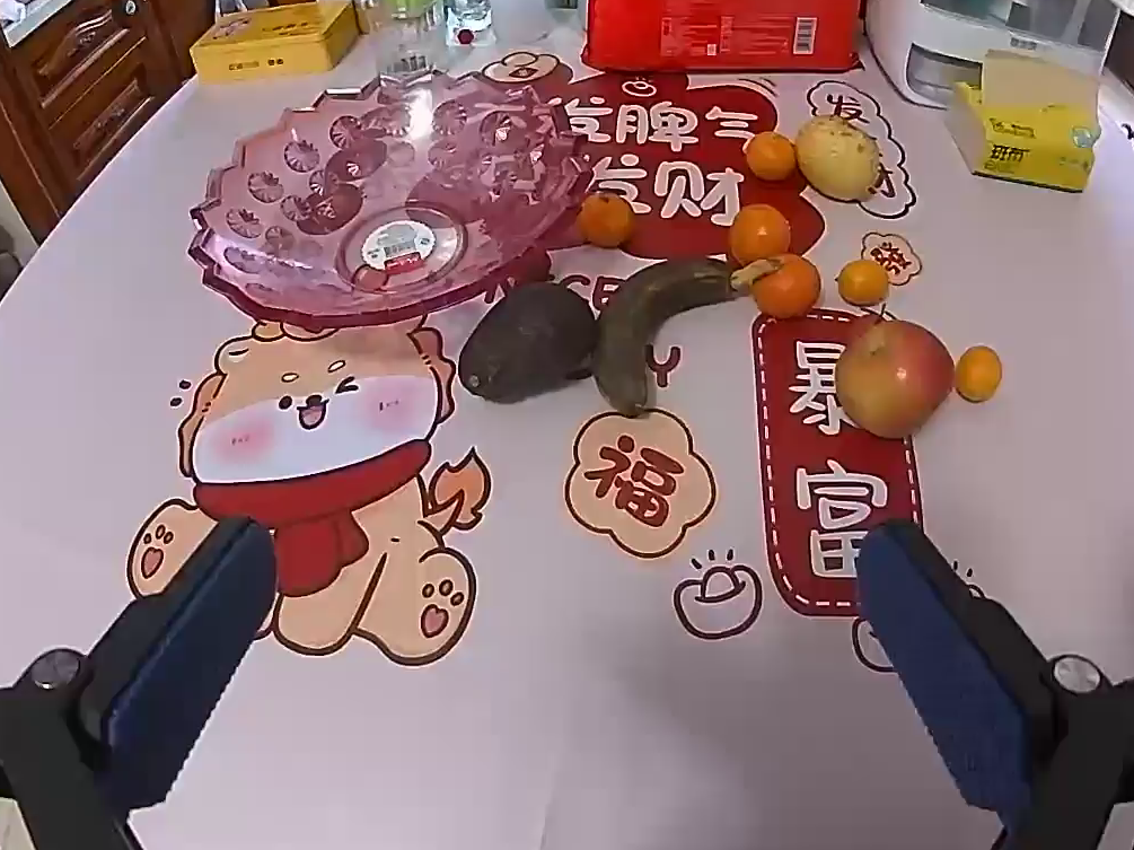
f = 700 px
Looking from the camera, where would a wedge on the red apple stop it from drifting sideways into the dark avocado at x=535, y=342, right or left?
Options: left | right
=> left
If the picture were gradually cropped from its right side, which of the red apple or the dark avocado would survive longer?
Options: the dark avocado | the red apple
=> the dark avocado
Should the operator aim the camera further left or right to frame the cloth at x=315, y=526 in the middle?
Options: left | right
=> left
